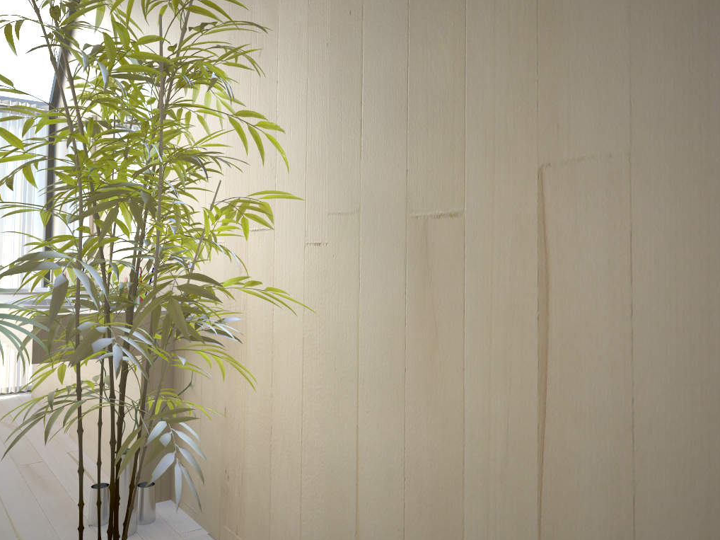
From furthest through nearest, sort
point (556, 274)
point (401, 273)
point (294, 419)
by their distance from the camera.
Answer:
point (294, 419) → point (401, 273) → point (556, 274)

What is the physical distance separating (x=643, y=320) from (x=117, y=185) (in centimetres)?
96

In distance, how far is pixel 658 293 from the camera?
3.18 feet

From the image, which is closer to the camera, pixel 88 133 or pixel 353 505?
pixel 88 133

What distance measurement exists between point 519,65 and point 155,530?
81.0 inches

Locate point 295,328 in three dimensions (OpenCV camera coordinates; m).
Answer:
(-0.19, 0.17, 1.84)

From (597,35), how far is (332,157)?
807 millimetres

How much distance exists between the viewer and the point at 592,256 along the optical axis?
106cm

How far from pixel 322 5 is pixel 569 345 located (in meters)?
1.18

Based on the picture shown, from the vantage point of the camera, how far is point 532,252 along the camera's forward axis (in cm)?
116

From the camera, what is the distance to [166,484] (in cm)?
262

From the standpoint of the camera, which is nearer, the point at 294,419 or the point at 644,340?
the point at 644,340

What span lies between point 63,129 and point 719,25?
4.40 ft

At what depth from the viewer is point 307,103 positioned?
180 centimetres

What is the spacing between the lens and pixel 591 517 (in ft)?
3.51

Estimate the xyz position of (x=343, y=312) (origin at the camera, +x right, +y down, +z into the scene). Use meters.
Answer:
(-0.04, 0.11, 1.65)

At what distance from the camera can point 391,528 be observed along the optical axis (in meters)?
1.49

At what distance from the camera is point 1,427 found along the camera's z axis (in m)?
3.70

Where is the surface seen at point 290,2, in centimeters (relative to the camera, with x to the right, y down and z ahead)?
(-21, -82, 188)

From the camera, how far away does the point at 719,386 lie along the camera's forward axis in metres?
0.90

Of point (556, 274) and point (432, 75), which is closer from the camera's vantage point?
point (556, 274)

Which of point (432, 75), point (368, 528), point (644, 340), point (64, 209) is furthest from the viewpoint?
point (64, 209)

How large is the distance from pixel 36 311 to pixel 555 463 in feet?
3.45
